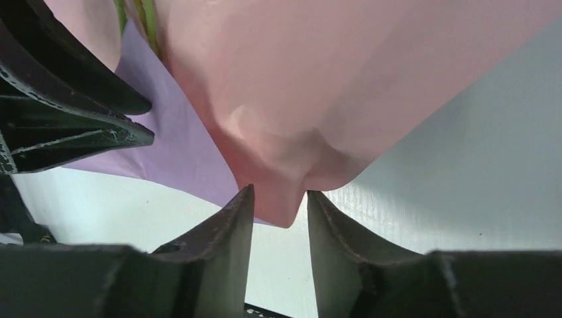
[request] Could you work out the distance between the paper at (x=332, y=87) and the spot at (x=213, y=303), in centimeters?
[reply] 11.5 centimeters
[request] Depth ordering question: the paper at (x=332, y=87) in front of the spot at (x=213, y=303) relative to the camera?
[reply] No
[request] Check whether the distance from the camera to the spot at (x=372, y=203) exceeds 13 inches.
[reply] No
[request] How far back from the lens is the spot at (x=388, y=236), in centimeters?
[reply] 15.5 centimeters
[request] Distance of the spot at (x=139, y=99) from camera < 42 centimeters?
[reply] Yes
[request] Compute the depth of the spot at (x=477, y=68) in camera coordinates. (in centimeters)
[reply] 11.5 centimeters
